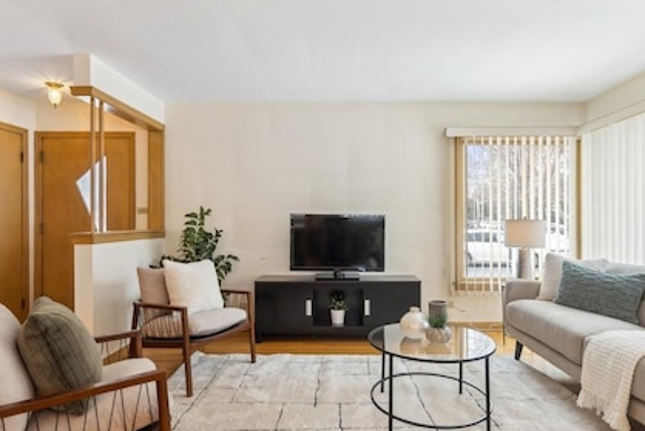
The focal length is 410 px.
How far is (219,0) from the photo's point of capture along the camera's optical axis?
2.40 m

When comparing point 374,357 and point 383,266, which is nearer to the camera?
point 374,357

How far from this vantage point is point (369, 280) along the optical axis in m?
4.08

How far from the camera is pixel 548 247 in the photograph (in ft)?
13.9

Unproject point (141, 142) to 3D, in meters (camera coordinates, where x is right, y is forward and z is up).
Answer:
(-1.96, 4.56, 0.78)

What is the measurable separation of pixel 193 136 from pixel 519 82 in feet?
10.9

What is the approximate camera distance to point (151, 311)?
315 cm

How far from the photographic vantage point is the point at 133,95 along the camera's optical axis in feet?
12.6

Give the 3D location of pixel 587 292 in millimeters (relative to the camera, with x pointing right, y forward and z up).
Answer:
(1966, 2915, -575)

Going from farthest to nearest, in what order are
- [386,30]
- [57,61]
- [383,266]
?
[383,266], [57,61], [386,30]

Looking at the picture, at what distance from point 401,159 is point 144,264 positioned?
282 cm

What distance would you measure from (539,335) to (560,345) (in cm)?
28

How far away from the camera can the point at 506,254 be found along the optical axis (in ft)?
14.0

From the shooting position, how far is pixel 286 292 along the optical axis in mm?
4012

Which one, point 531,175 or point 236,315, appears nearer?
point 236,315

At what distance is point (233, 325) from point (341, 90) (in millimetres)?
2403

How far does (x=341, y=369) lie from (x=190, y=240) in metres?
2.04

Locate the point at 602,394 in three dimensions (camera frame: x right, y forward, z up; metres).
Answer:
(1.51, 2.10, -0.96)

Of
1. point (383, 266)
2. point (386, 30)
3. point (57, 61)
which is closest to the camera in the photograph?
point (386, 30)

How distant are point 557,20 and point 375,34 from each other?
3.77 feet

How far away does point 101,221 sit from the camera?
12.2 ft

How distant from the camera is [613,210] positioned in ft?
12.4
